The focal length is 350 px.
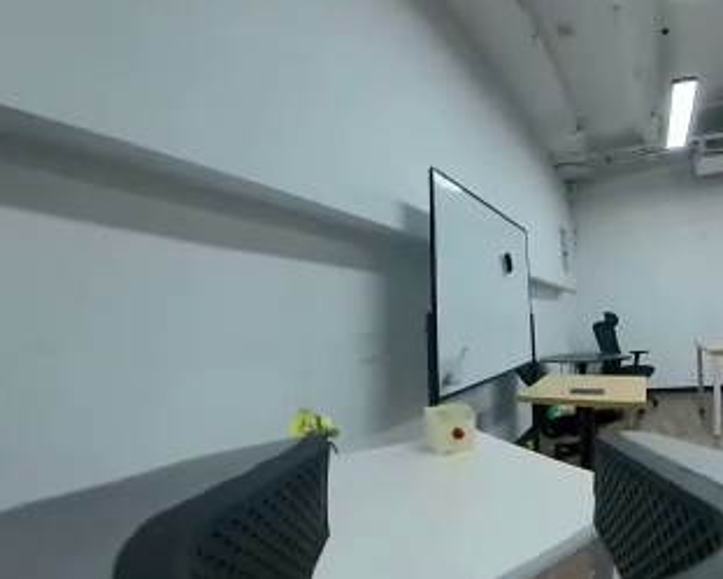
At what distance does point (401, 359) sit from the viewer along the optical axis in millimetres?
1594

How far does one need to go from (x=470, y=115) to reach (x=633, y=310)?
3.807 m

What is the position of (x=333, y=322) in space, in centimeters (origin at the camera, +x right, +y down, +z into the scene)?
(-10.3, 11.9, 131.8)

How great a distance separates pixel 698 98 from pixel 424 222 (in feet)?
12.894

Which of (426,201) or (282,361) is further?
(426,201)

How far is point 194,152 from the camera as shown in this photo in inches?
31.57

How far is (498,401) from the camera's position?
7.998 feet

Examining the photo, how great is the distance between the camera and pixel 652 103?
258.4cm

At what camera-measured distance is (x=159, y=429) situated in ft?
2.817

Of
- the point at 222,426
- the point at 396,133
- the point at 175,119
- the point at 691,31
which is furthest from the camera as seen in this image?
the point at 691,31

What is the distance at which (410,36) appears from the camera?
5.108 feet

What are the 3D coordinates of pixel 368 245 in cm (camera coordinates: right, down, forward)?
(2.6, -18.3, 147.0)

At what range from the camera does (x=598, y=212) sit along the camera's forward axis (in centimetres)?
430.9

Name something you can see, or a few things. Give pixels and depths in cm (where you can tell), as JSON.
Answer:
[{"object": "white table", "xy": [417, 535], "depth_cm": 52.1}, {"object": "little yellow-green plant", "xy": [308, 426]}]

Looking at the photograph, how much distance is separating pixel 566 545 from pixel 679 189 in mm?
5402

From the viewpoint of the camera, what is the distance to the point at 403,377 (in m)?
1.596

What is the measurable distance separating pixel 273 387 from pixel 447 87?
1.821m
